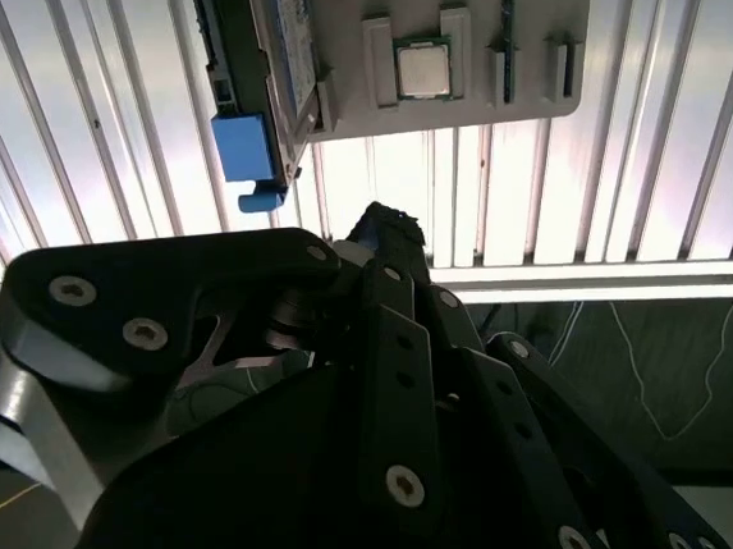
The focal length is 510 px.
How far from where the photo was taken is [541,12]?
30.5cm

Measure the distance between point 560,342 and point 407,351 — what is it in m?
1.537

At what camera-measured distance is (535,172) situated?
0.372 meters

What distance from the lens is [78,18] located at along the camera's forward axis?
0.322m

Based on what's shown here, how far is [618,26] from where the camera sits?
12.44 inches

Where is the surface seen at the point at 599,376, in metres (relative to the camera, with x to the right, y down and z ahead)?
(0.717, 0.315, 1.575)

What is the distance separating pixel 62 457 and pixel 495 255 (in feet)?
1.220

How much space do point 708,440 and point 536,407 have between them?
2026 millimetres

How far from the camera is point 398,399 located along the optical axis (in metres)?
0.079

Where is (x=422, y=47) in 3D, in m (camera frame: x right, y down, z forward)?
(0.035, -0.140, 0.310)

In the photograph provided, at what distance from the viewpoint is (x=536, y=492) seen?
0.072 metres

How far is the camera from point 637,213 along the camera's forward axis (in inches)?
15.19

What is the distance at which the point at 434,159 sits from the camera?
36.9cm

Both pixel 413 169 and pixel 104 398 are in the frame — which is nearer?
pixel 104 398

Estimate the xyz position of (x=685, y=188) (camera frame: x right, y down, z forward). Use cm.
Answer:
(23.3, -6.3, 37.2)

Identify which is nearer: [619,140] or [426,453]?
[426,453]

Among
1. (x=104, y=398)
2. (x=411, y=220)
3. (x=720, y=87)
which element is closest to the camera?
(x=104, y=398)

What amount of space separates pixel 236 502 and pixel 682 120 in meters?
0.390

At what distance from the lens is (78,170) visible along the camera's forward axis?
0.380m

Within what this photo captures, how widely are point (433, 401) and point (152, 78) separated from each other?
34.0cm

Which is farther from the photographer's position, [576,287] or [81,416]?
[576,287]

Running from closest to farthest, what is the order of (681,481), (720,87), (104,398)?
(104,398), (720,87), (681,481)

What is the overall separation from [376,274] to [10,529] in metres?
2.161
